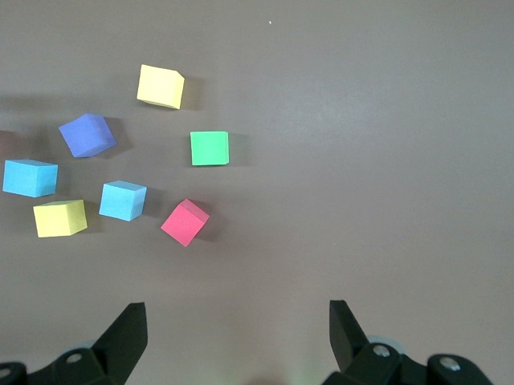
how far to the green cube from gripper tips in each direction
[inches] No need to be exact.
left: 3, up: 4, forward: 16
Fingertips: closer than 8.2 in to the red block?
no
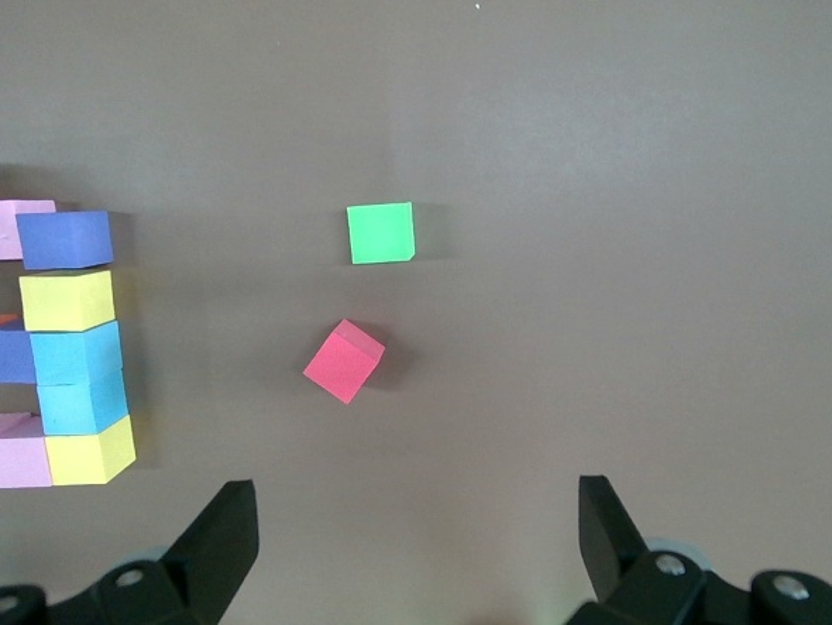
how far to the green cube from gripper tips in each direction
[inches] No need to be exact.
left: 2, up: 3, forward: 16
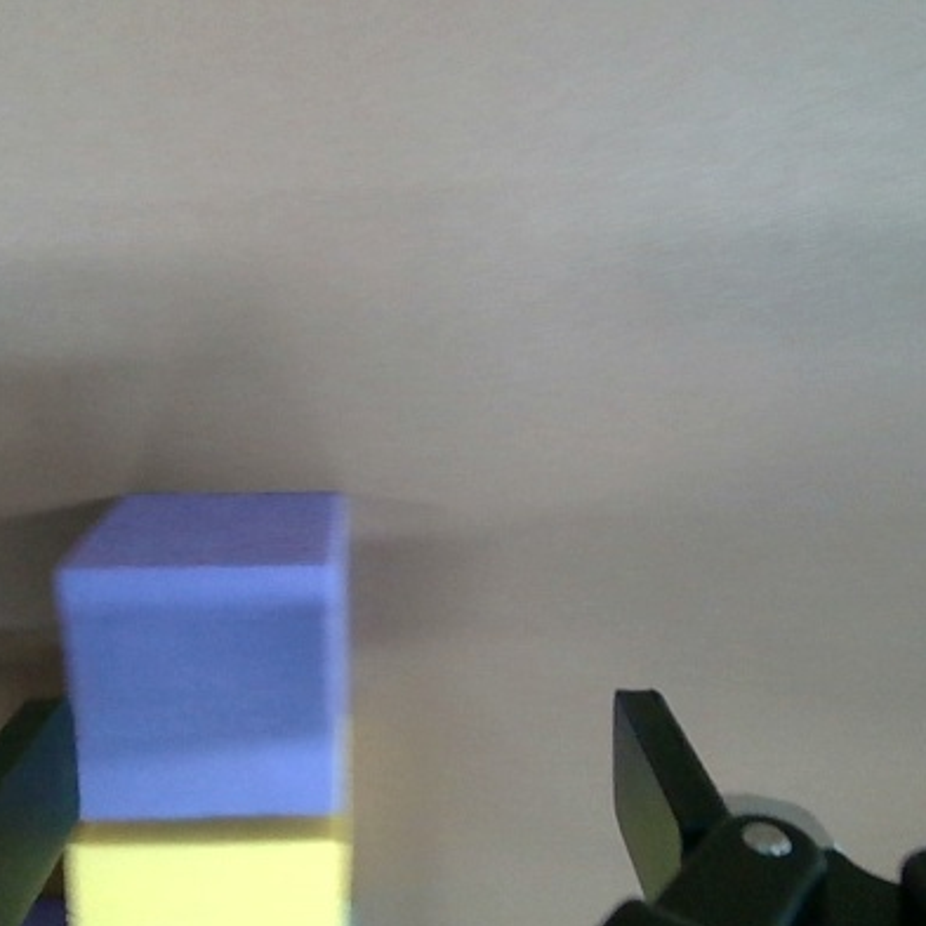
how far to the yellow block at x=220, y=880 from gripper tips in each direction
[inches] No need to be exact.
left: 1, down: 2, forward: 1
